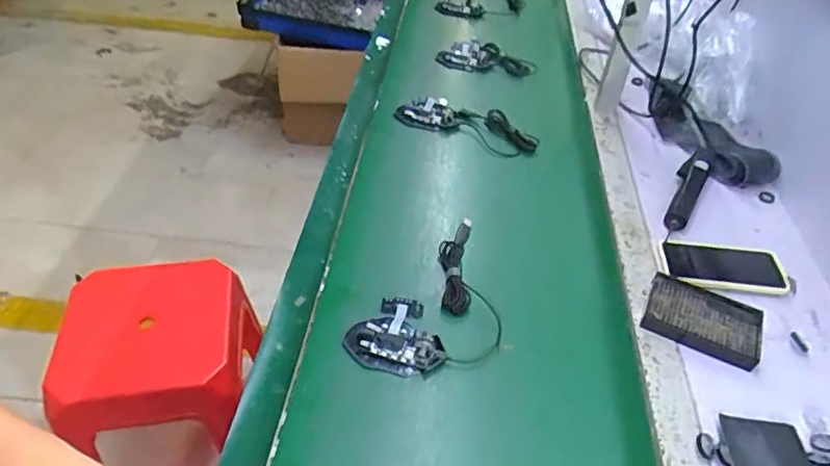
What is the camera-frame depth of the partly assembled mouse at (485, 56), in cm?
122.9
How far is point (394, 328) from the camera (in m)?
0.722
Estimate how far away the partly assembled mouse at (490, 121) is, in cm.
103.9
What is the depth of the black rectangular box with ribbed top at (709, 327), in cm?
74.8
